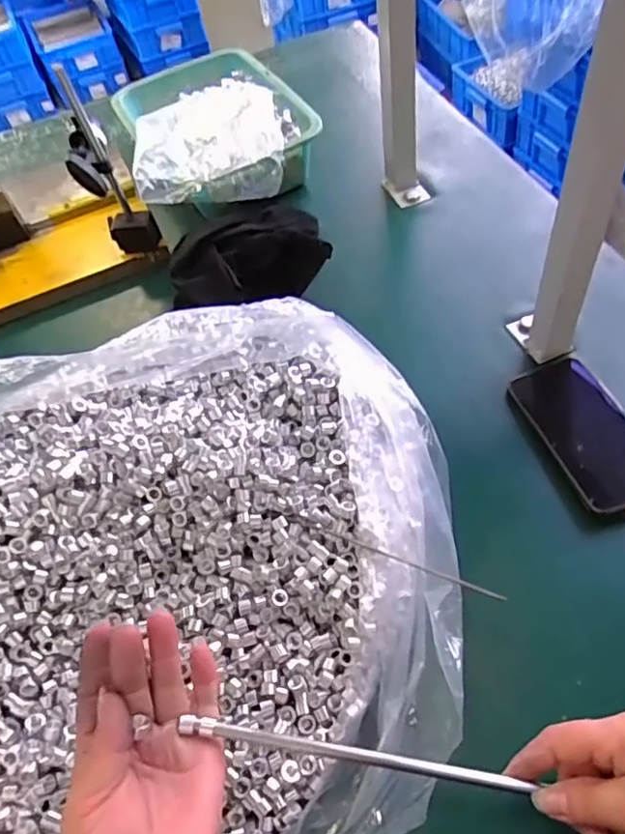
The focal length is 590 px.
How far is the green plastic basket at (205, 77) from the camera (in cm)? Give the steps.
Endpoints: (111, 96), (309, 158)
Actual size ≈ 26.4 cm
Size in the image = √((309 − 111)² + (158 − 96)²) = 207 px
Distance = focal length × actual size / size in the image = 590 × 26.4 / 207 = 75.2 cm
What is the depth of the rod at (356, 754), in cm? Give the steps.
Endpoints: (177, 722), (538, 786)
Actual size ≈ 21.8 cm
Size in the image = √((538 − 177)² + (786 − 722)²) = 367 px
Distance = focal length × actual size / size in the image = 590 × 21.8 / 367 = 35.0 cm
